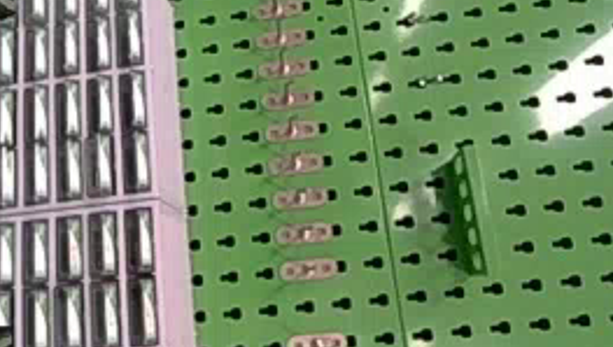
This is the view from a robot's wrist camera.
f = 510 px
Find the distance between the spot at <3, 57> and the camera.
59.6 centimetres
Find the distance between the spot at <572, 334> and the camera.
68.6 centimetres
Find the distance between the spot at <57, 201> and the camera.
56.4 centimetres
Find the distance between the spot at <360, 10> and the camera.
78.0 centimetres
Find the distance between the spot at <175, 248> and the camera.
62.2 centimetres
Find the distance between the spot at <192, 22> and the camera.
77.8 centimetres
